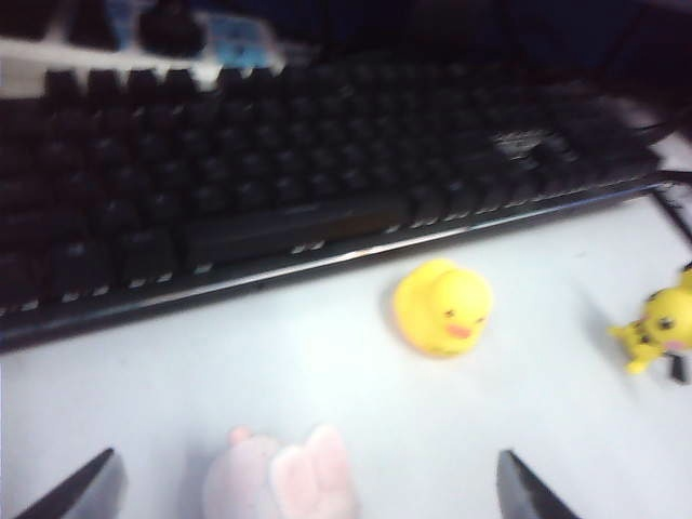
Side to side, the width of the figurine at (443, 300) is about 4.6 cm.
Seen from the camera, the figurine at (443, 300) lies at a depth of 21.8 cm.
